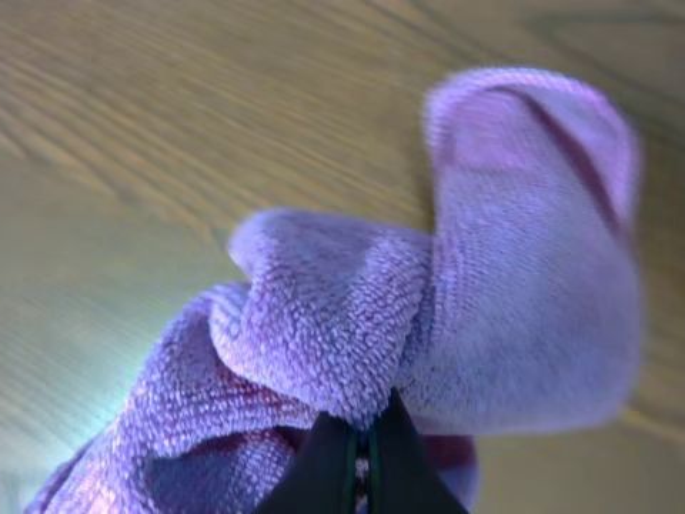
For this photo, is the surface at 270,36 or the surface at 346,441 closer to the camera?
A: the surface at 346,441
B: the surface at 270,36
A
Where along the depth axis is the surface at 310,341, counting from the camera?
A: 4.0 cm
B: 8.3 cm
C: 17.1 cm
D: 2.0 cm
B
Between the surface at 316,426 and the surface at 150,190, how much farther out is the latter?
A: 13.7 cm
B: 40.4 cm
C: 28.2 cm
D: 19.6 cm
C
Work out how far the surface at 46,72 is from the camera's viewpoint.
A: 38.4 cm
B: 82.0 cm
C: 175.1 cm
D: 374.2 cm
A
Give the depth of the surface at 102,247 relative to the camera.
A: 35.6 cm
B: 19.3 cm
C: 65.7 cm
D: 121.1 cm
A
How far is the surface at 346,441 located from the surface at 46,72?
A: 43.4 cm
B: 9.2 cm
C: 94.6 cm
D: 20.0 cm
A
